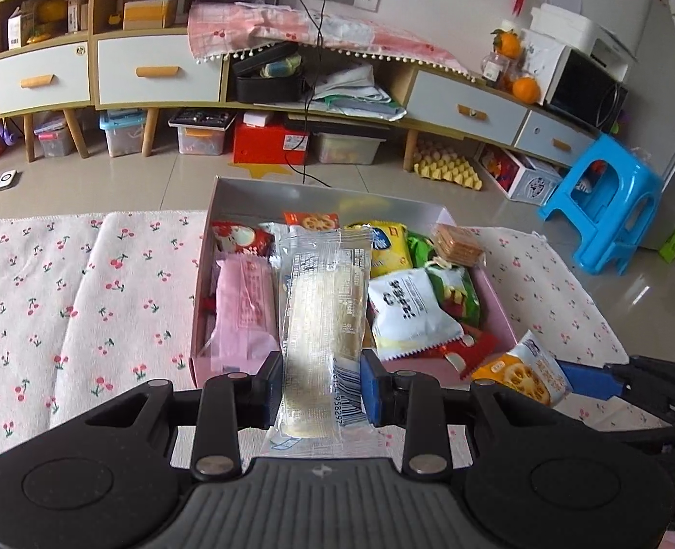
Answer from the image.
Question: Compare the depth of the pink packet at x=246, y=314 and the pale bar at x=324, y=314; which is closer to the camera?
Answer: The pale bar.

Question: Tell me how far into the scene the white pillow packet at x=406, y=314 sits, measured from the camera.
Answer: 255 millimeters.

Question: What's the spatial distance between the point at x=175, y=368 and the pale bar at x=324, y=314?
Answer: 138 millimeters.

